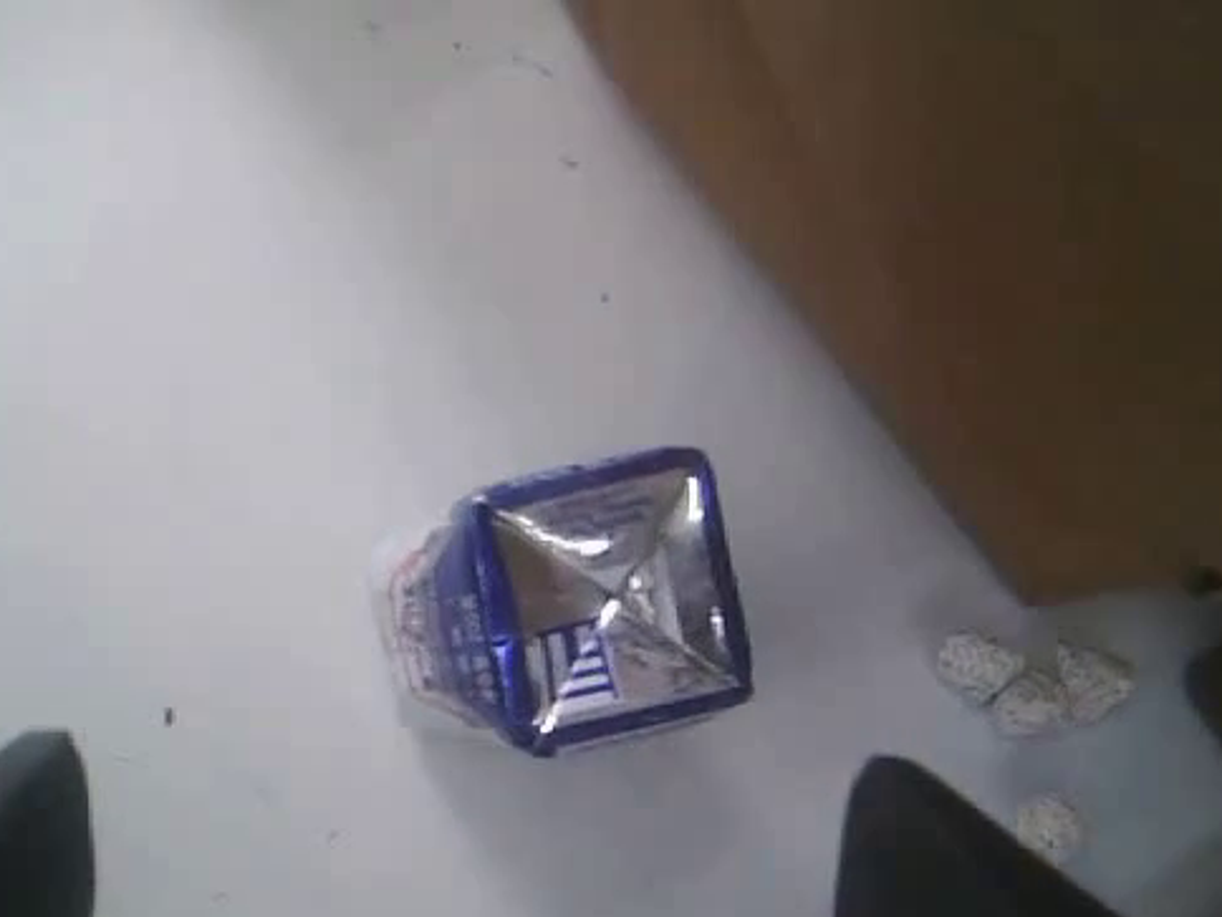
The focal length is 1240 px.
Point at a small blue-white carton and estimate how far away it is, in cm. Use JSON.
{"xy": [581, 607], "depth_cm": 19.7}
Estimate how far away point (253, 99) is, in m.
0.314
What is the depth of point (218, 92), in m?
0.313
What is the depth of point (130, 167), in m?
0.307
